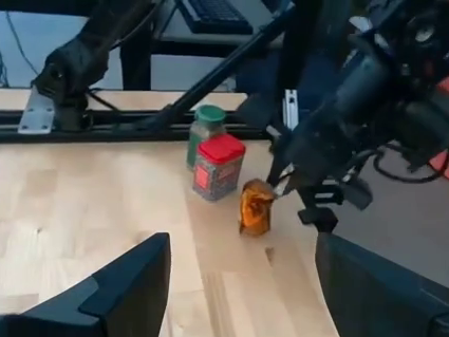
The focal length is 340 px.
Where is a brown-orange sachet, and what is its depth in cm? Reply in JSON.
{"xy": [257, 206], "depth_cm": 44.6}
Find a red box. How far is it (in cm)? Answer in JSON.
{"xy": [218, 167], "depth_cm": 47.5}
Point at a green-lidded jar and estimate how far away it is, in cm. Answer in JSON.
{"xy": [206, 122], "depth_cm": 49.5}
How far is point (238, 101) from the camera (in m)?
0.716
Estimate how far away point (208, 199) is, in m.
0.517
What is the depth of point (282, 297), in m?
0.418
